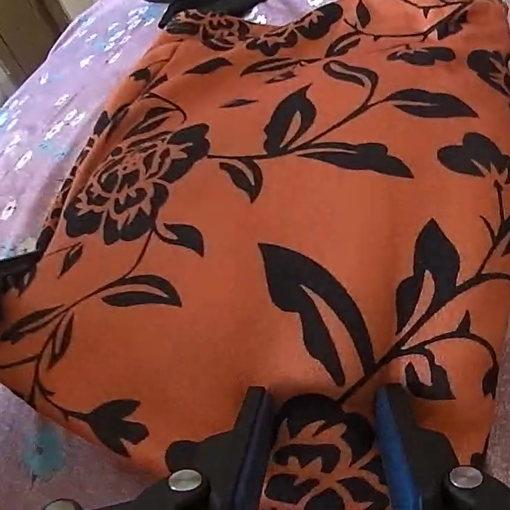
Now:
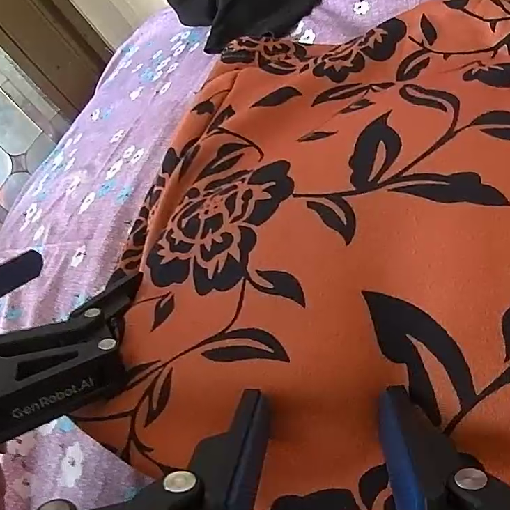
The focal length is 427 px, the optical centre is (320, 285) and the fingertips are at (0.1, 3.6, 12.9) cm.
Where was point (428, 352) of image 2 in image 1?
[323, 304]
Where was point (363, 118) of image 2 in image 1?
[285, 89]
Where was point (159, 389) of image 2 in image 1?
[61, 333]
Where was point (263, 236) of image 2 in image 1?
[174, 192]
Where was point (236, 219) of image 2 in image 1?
[151, 175]
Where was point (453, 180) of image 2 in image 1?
[361, 150]
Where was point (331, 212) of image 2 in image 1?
[241, 173]
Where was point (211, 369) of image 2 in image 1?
[108, 313]
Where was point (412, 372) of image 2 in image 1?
[307, 322]
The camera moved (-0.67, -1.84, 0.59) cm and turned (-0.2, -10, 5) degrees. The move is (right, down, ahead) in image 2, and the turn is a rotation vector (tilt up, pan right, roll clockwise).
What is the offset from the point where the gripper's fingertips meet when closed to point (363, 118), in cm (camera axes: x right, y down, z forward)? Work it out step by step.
Match in image 1: (285, 89)
Lens distortion: too large to triangulate
Depth by eye ≈ 16.8 cm
Right of the camera ≈ 1.8 cm
Down from the camera ≈ -7.0 cm
Offset = (right, down, depth) - fingertips = (1.8, -7.0, 16.8) - (0.1, 3.6, 12.9) = (1.7, -10.6, 3.9) cm
Between the fingers? no
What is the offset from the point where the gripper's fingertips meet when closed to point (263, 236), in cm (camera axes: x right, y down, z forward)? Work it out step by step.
Match in image 1: (174, 192)
Lens distortion: too large to triangulate
Depth by eye ≈ 15.8 cm
Right of the camera = (x - centre x) × depth / focal length = (263 - 320) × 15.8 / 427 = -2.1 cm
Down from the camera = (y - centre y) × depth / focal length = (236 - 285) × 15.8 / 427 = -1.8 cm
Offset = (right, down, depth) - fingertips = (-2.1, -1.8, 15.8) - (0.1, 3.6, 12.9) = (-2.2, -5.4, 2.9) cm
Between the fingers? no
